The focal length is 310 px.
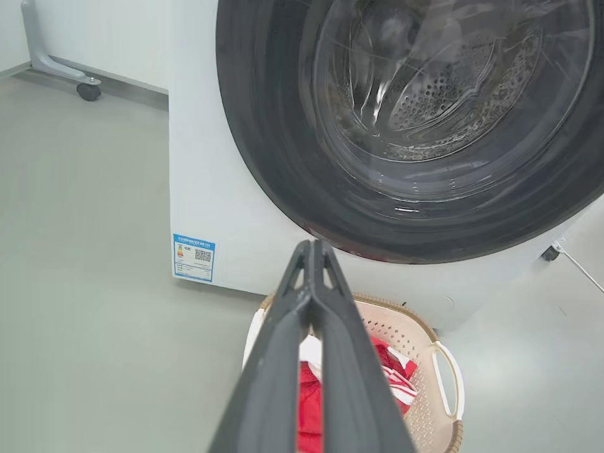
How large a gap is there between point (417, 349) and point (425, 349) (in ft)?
0.043

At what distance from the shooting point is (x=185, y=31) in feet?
1.099

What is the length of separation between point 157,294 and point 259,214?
0.925ft

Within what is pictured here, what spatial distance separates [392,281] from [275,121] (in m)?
0.352

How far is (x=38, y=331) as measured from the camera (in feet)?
1.546

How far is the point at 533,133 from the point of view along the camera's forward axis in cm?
38.1

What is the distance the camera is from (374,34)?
1.124 feet

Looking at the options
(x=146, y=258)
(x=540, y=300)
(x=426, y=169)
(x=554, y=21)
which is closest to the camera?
(x=554, y=21)

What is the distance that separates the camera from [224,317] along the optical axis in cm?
59.4

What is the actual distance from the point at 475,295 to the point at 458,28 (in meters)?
0.453

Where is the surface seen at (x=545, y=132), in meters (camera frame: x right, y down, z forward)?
(0.305, -0.118, 0.372)

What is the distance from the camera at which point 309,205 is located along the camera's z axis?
426 mm

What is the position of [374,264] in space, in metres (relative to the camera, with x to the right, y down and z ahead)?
(0.126, 0.066, 0.527)

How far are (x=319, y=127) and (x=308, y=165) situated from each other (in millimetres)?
49

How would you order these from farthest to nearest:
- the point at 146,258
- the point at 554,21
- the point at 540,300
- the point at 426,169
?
the point at 540,300 → the point at 146,258 → the point at 426,169 → the point at 554,21

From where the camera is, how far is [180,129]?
0.408 m

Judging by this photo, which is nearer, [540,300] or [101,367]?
[101,367]

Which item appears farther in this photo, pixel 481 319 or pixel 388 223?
pixel 481 319

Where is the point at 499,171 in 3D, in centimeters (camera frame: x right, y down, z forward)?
(27.0, -7.6, 41.1)

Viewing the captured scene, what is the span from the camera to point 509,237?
43.5 cm

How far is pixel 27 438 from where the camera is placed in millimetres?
364

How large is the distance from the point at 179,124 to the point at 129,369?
38.1 cm
